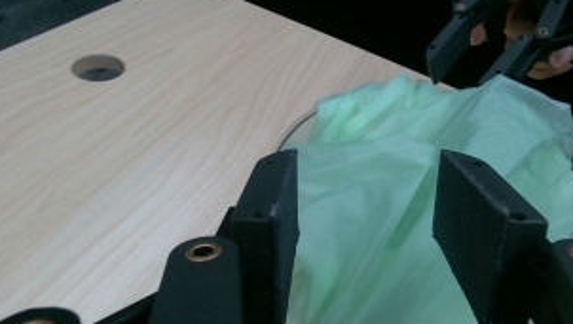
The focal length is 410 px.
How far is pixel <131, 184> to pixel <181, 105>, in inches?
4.4 inches.
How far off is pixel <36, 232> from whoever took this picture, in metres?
0.311 metres.
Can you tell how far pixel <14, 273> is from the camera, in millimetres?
289 millimetres.
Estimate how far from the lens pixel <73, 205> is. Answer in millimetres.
331 millimetres.
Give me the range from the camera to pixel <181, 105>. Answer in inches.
16.9 inches.
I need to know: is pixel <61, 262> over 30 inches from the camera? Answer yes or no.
No.
